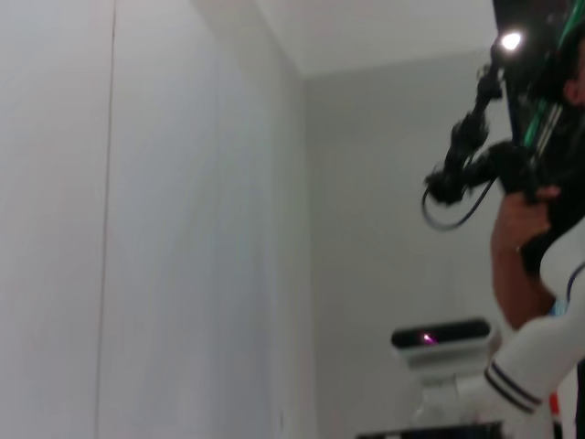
pixel (218, 308) distance to camera: 107.1 cm
pixel (235, 318) z distance from camera: 115.4 cm
pixel (103, 345) range from camera: 72.1 cm
pixel (186, 268) camera range: 96.0 cm
estimated 3D distance, pixel (294, 396) to pixel (297, 380): 5.3 cm
pixel (297, 380) distance from lens: 156.0 cm
pixel (360, 418) depth estimate: 169.8 cm
